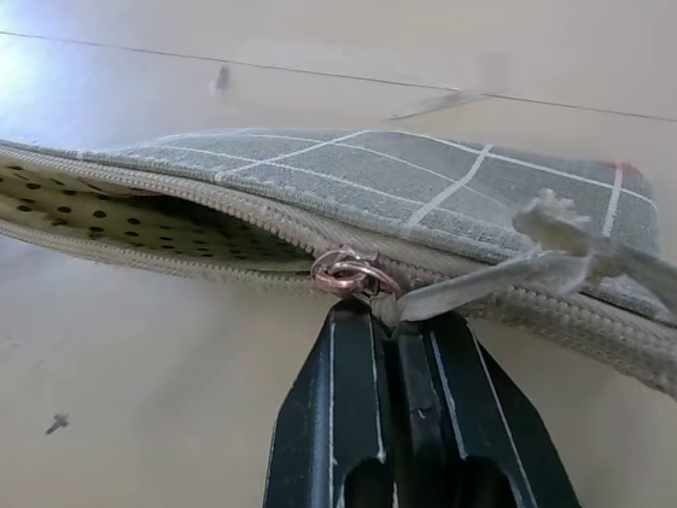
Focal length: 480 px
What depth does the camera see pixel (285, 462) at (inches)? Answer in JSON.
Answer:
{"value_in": 2.3}
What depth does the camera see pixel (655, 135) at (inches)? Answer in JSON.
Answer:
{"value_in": 7.1}
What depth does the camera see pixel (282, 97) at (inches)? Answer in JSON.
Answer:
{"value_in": 10.0}
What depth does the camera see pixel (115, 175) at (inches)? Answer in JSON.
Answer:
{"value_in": 4.1}
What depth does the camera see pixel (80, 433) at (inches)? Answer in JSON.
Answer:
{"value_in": 6.4}
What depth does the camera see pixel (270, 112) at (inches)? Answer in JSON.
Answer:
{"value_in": 9.8}
